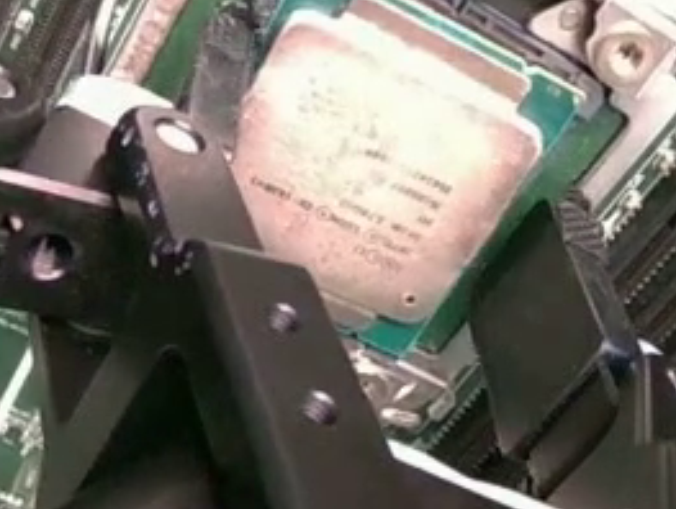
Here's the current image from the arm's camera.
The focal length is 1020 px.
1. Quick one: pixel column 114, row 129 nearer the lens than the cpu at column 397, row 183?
Yep.
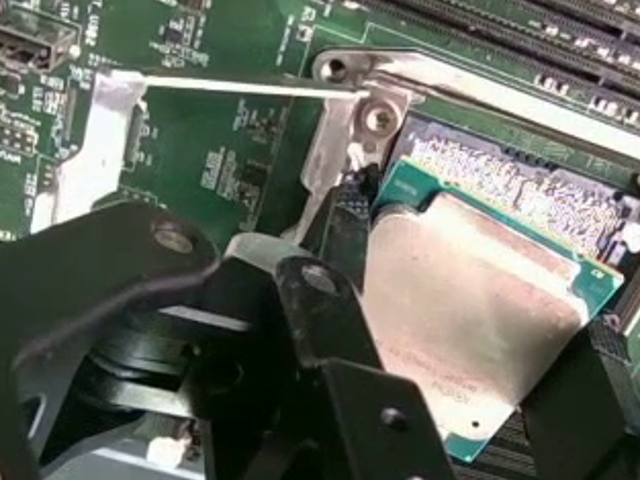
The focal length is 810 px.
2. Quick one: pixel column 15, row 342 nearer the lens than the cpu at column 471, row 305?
Yep.
